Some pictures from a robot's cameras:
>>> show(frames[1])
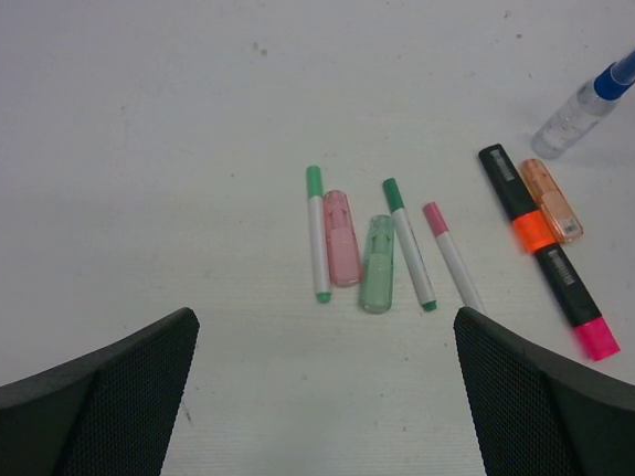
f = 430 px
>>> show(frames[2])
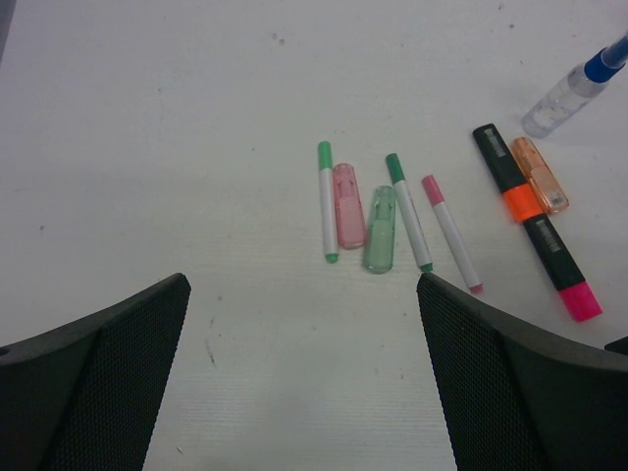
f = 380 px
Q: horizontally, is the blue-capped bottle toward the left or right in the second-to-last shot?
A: Right
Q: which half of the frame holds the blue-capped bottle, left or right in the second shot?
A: Right
